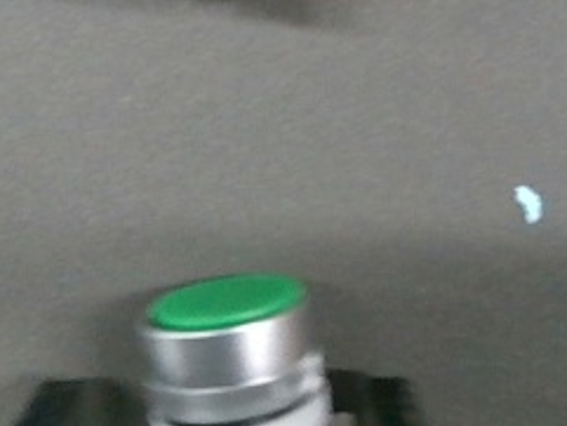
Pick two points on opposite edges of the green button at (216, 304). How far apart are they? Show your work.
Physical size ≈ 2.5 cm
Endpoints: (149, 318), (303, 287)
Size in the image = √((303 − 149)² + (318 − 287)²) = 157 px
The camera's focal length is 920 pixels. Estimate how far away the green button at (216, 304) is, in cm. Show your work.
Depth = focal length × physical size ÷ size in the image = 920 × 2.5 ÷ 157 = 14.6 cm
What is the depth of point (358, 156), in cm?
16.0
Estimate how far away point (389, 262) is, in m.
0.162
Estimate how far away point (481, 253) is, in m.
0.162
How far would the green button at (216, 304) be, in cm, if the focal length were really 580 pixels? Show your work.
Depth = focal length × physical size ÷ size in the image = 580 × 2.5 ÷ 157 = 9.2 cm
